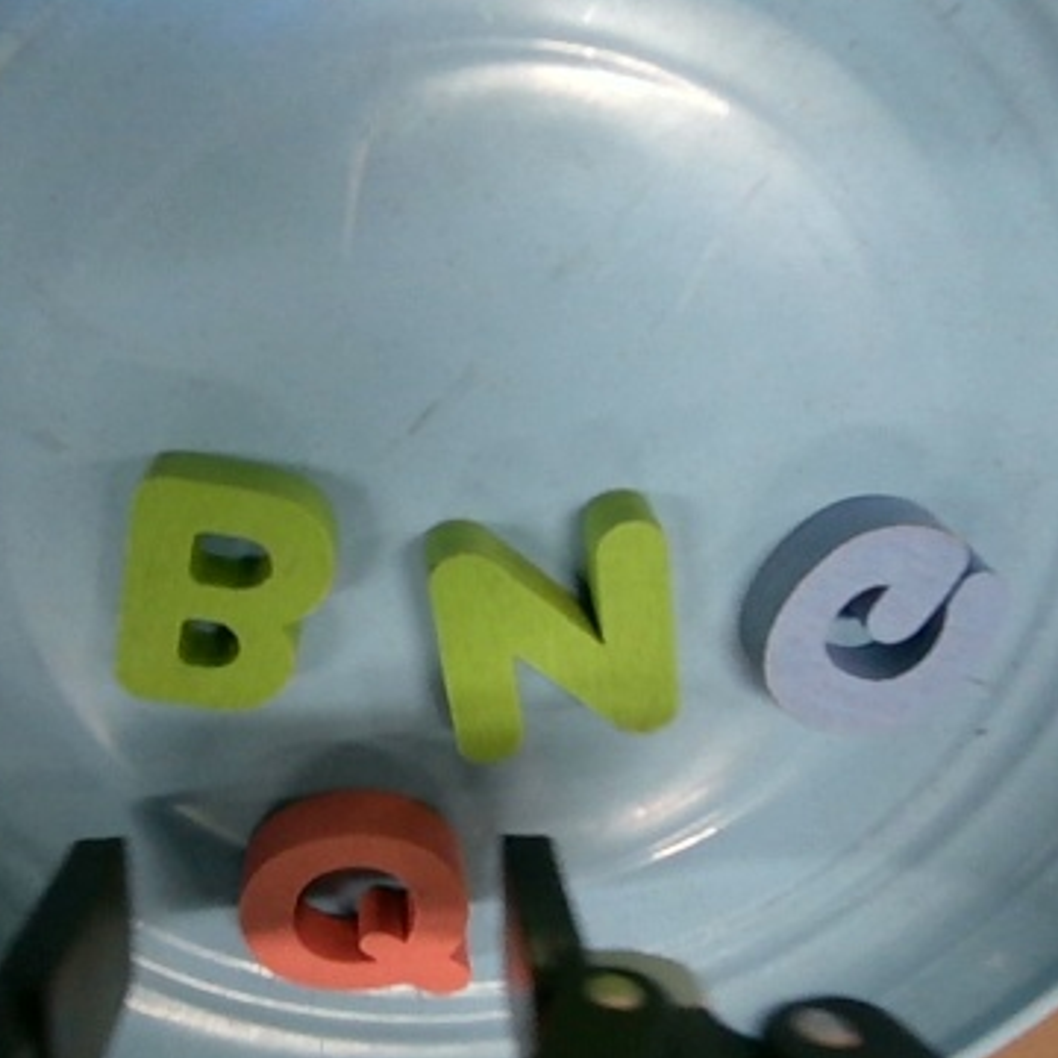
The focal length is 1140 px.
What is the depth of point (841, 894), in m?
0.16
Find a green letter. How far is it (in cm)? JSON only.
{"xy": [501, 612], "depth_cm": 14.0}
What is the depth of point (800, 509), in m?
0.14
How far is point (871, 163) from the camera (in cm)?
12.6
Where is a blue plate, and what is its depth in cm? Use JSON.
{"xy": [753, 148], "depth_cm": 12.6}
